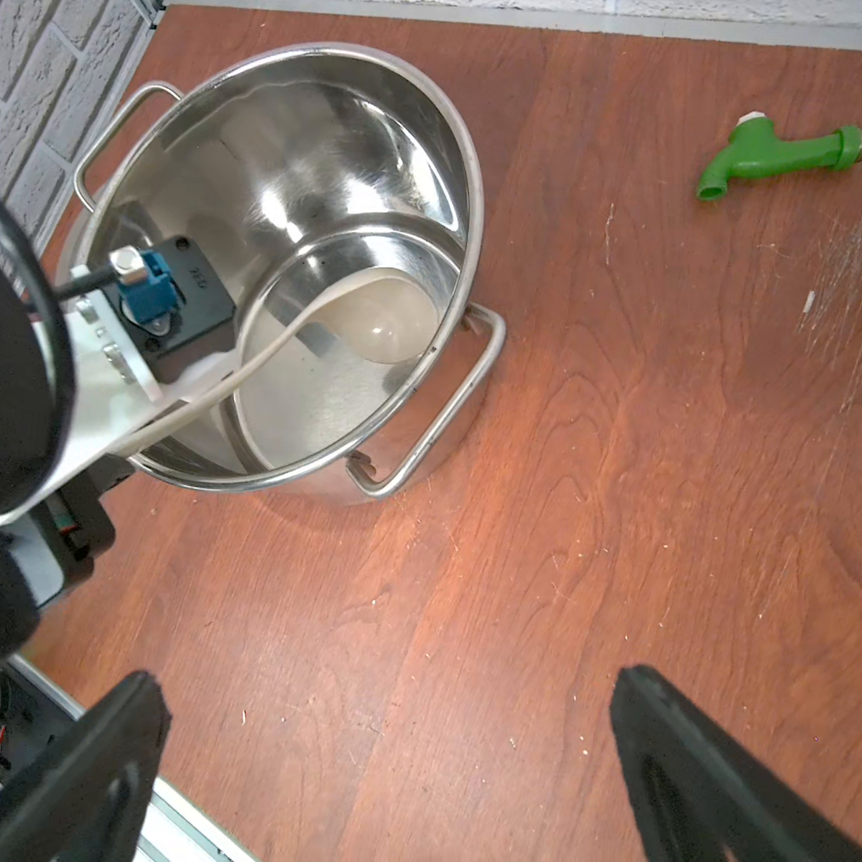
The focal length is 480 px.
(1) Estimate how much forward motion is left before the fingertips draw level with the steel pot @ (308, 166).
Solution: 0.39m.
(2) Move the end effector until it points at the green tap fitting — how far in each direction, sideways and vertical?
Solution: 0.27m right, 0.09m up.
(3) Is the steel pot right of the gripper or left of it?
Solution: Left.
(4) How much up or down, in end-effector terms, separates the jaws' aim from the steel pot?
Solution: 0.09m up.
(5) Tell me the along-axis distance from the gripper's tips to the green tap fitting.
Solution: 0.35m.
